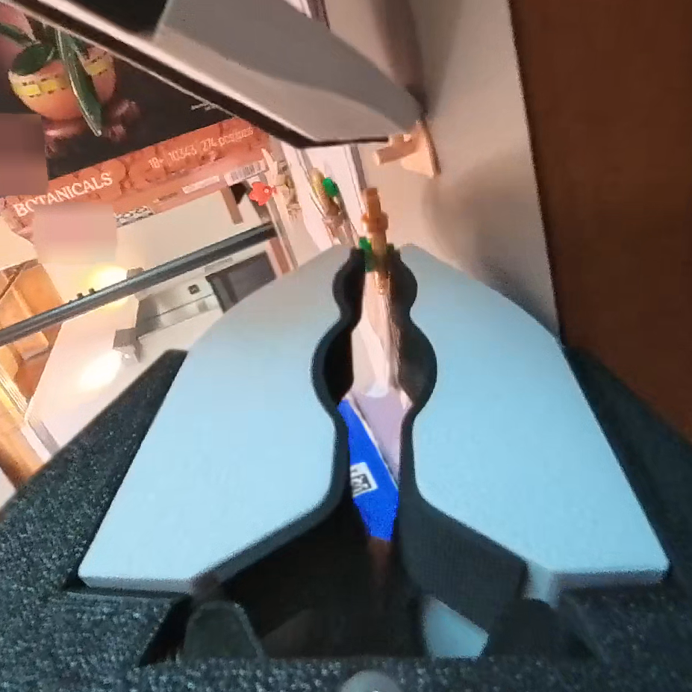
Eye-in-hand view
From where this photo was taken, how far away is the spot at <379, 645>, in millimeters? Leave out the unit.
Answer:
91
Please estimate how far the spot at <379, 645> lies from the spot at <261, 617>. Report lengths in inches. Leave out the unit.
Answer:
1.0
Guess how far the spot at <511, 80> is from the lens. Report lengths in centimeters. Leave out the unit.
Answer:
8.2
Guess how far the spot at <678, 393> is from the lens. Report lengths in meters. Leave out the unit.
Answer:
0.115
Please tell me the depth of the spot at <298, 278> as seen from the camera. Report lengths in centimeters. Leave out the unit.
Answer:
11.3
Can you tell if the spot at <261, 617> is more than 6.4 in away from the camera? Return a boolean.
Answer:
false
